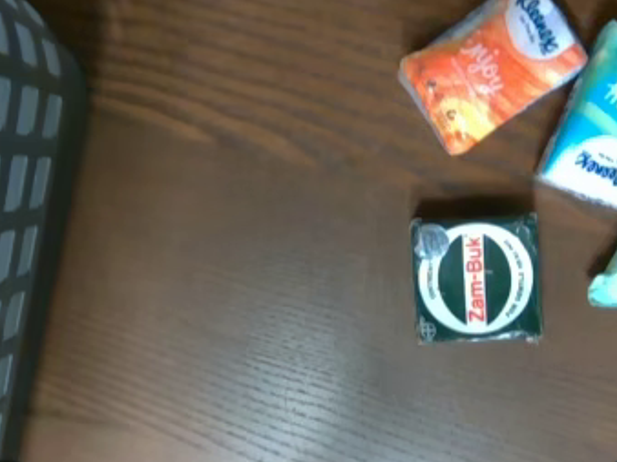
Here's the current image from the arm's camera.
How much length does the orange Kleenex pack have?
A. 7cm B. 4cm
A
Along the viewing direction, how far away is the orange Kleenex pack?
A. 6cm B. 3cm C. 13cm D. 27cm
D
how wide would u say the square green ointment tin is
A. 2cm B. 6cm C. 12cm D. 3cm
B
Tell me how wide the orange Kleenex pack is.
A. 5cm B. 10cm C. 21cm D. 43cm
A
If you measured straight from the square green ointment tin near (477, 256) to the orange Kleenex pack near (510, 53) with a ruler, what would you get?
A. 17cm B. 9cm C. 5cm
B
